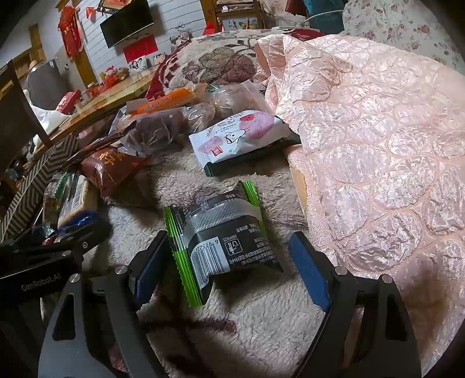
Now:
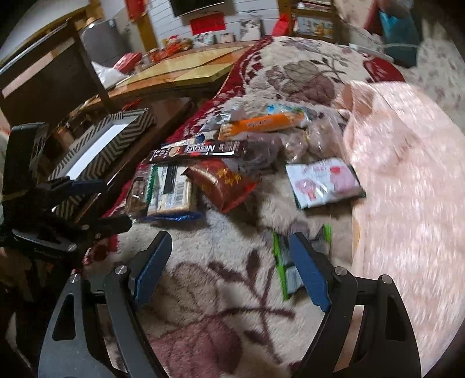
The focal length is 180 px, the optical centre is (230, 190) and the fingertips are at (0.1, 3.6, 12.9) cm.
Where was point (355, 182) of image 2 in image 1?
[276, 120]
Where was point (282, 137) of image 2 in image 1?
[183, 110]
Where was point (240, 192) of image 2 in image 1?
[125, 172]
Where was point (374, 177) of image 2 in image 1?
[302, 108]
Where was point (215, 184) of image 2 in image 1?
[96, 169]
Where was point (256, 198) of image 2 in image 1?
[151, 178]
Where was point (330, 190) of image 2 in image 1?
[240, 136]
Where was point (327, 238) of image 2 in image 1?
[252, 198]
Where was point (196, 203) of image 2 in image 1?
[96, 203]
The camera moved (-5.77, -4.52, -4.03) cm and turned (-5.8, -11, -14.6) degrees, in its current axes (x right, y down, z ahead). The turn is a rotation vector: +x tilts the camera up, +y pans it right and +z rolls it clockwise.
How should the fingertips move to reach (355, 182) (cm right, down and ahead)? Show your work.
Same point in image 1: (276, 120)
Lens distortion: noticeable, but triangulation still works here
Without the rotation = (276, 120) rotated by (5.8, 11, 14.6) degrees = (339, 112)
Disparity in y = 112 - 182 = -70 px
Pixels from centre = 112 - 190 = -78 px
Depth = (focal length · move down - pixels from centre · move ahead) / disparity = (180 · (-4.52) - (-78) · (-4.03)) / (-70) = (-813.6 - 314.34) / (-70) = -1127.94 / (-70) = 16.1 cm
Right of the camera ≈ 13.7 cm
Down from the camera ≈ -0.9 cm
From the fingertips = (right, down, depth) - fingertips = (13.7, -0.9, 16.1) - (0.1, 3.6, 12.9) = (13.6, -4.5, 3.2) cm
Between the fingers? no
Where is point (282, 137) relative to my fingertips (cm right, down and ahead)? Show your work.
Same point in image 1: (183, 110)
Lens distortion: too large to triangulate
Estimated depth ≈ 21.9 cm
Right of the camera ≈ 6.7 cm
Down from the camera ≈ -6.8 cm
From the fingertips = (right, down, depth) - fingertips = (6.7, -6.8, 21.9) - (0.1, 3.6, 12.9) = (6.6, -10.4, 9.0) cm
Between the fingers? no
